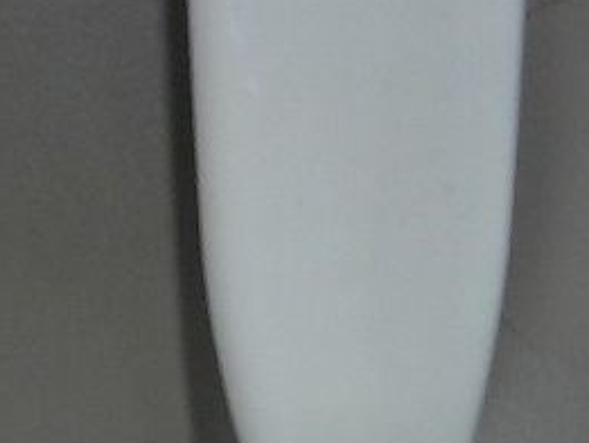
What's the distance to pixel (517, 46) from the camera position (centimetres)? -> roughly 16.4 centimetres
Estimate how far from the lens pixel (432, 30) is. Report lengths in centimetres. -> roughly 15.6 centimetres
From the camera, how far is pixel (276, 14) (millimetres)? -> roughly 155 millimetres
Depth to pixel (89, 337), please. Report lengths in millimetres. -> roughly 183 millimetres
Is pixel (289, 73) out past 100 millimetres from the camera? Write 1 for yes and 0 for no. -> 1
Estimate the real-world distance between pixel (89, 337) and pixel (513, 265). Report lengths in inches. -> roughly 3.0 inches
